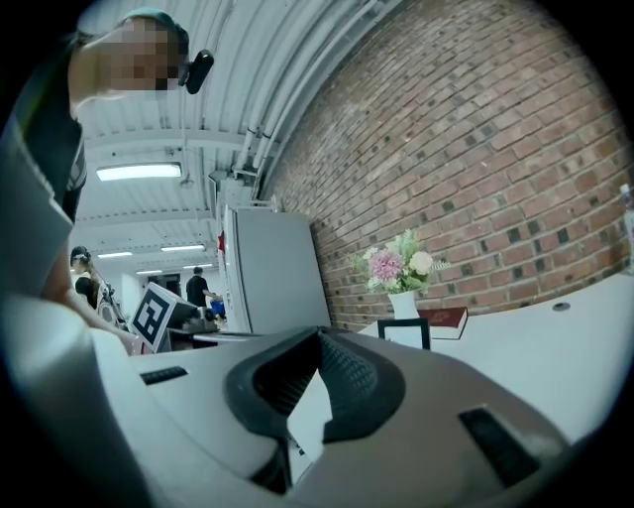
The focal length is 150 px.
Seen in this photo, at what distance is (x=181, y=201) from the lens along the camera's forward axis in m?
2.379

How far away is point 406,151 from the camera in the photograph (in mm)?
531

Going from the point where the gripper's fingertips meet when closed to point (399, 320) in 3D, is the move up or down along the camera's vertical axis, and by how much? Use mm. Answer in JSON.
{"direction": "down", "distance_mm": 98}

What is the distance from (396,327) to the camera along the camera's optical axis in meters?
0.274

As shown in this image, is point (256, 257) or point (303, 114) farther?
point (303, 114)

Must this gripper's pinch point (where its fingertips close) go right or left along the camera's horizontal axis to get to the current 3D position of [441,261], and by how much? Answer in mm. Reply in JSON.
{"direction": "right", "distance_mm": 479}

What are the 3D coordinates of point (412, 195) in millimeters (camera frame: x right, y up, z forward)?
(399, 223, 545)

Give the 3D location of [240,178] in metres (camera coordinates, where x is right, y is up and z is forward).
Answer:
(-1.165, 1.065, 1.969)

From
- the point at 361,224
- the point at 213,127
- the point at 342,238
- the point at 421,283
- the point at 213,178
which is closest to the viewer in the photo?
the point at 421,283

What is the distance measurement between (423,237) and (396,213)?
16.0 centimetres

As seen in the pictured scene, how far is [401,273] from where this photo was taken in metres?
0.258

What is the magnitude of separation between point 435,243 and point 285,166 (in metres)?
1.630

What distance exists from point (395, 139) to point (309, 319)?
3.563 feet

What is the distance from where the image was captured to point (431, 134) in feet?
1.398

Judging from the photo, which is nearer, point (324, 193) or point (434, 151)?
point (434, 151)

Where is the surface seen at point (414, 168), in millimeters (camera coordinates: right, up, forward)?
(409, 341, 518)

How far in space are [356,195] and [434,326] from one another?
2.332ft

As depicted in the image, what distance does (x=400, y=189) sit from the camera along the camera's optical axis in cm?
58.6

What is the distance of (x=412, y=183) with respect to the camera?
53.8 cm

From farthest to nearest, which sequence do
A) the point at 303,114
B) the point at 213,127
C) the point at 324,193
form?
the point at 213,127 > the point at 303,114 > the point at 324,193

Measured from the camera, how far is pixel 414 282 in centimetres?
25.7

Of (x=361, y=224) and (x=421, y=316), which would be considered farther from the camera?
(x=361, y=224)

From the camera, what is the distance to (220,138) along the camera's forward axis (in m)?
1.395

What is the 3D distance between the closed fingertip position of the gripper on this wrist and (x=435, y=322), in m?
0.504

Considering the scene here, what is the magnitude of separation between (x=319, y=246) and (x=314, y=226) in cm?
16.6

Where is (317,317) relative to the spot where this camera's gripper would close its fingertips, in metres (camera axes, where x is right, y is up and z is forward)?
(0.006, -0.390, 0.796)

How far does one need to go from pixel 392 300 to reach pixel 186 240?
4.813 meters
